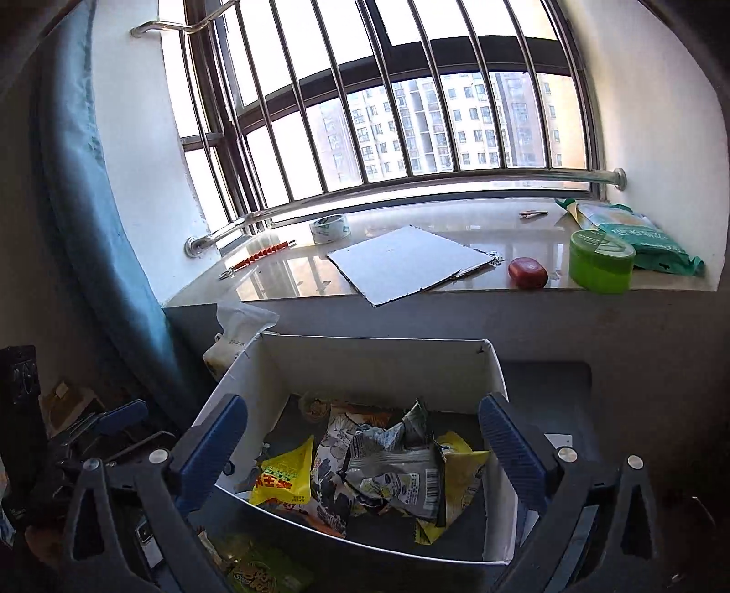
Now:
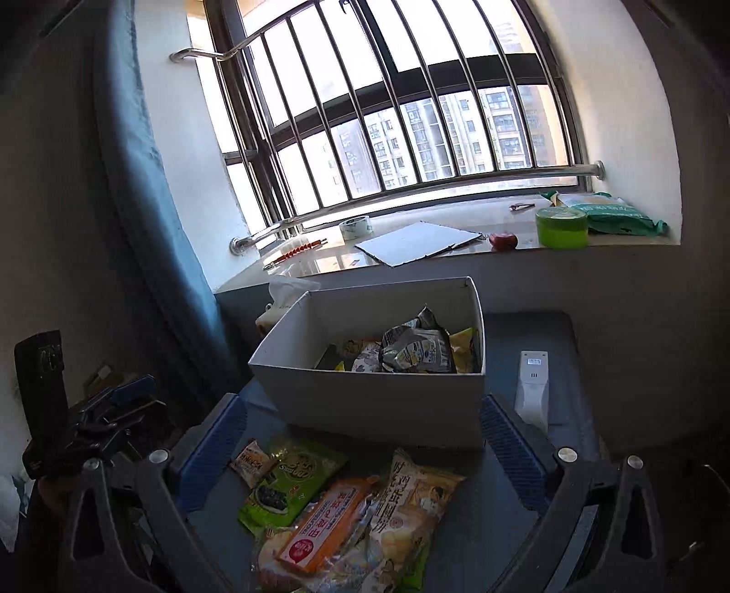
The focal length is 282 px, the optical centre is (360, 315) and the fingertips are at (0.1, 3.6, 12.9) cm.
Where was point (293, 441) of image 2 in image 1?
[248, 544]
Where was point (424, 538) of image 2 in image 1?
out of view
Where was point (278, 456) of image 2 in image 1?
[232, 558]
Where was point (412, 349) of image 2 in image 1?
[383, 481]
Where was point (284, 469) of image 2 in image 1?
[240, 579]
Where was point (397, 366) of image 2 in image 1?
[364, 495]
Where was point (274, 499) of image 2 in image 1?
out of view
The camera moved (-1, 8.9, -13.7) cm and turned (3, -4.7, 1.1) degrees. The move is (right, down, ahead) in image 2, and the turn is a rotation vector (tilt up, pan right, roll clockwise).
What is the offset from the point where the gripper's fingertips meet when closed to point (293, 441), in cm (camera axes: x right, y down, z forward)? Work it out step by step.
In image 1: (248, 544)
Lens distortion: too large to triangulate
Depth ≈ 34.2 cm
Right of the camera ≈ -8.9 cm
Down from the camera ≈ 16.8 cm
From the fingertips = (right, down, depth) − fingertips = (-8.9, 16.8, 34.2) − (0.1, 3.6, 12.9) = (-9.0, 13.2, 21.3) cm
Between the fingers? no
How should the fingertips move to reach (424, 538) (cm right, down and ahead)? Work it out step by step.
In image 1: out of view, so can't triangulate
Depth ≈ 17.1 cm
Right of the camera ≈ 5.2 cm
Down from the camera ≈ 18.2 cm
From the fingertips = (right, down, depth) − fingertips = (5.2, 18.2, 17.1) − (0.1, 3.6, 12.9) = (5.1, 14.6, 4.2) cm
Between the fingers? no
